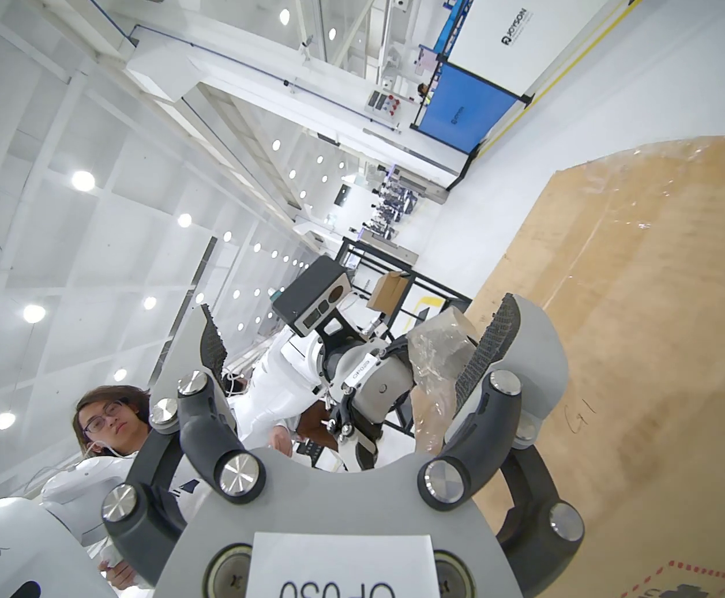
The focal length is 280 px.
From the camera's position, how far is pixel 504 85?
2725mm

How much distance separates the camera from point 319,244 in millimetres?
6214

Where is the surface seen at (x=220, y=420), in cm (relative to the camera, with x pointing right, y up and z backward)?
(-3.8, -3.2, -7.2)

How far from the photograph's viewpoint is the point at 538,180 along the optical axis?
6.247 ft

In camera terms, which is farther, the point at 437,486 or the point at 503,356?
the point at 503,356

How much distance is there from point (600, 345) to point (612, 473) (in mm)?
62

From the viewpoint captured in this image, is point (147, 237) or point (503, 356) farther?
point (147, 237)

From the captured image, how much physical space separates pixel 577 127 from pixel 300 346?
91.68 inches

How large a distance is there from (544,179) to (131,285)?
16.092 feet

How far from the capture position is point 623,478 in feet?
0.37

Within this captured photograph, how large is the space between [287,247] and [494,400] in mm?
6562

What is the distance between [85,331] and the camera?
336.5 cm

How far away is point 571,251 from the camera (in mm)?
195

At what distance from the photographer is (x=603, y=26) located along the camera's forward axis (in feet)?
5.84

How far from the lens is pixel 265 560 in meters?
0.04

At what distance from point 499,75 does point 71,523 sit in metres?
3.95

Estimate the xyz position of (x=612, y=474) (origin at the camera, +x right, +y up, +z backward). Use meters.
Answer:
(0.110, -0.077, -0.117)

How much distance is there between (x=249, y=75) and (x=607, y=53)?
3761 mm

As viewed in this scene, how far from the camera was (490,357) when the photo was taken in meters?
0.09

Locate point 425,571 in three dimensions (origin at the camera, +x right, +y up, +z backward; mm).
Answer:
(10, -45, -45)

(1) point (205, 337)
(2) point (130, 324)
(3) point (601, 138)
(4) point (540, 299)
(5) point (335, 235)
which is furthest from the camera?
(5) point (335, 235)

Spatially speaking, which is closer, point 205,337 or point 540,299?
point 205,337

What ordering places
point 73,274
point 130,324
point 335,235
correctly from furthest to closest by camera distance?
point 335,235 → point 130,324 → point 73,274
